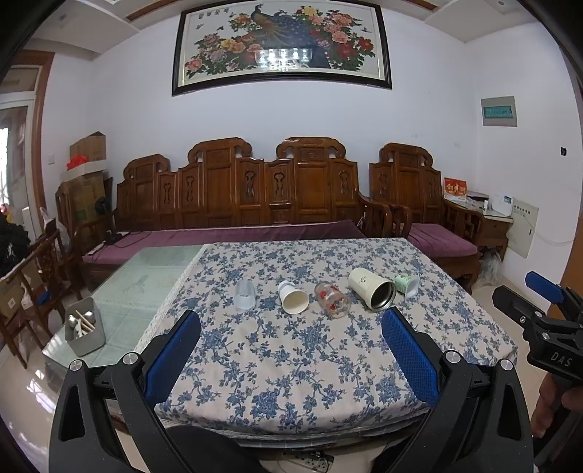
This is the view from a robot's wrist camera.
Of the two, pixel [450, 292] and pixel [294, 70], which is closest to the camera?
pixel [450, 292]
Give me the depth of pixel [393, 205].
120.0 centimeters
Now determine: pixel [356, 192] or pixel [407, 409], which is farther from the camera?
pixel [356, 192]
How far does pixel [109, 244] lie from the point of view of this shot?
134.1 centimeters
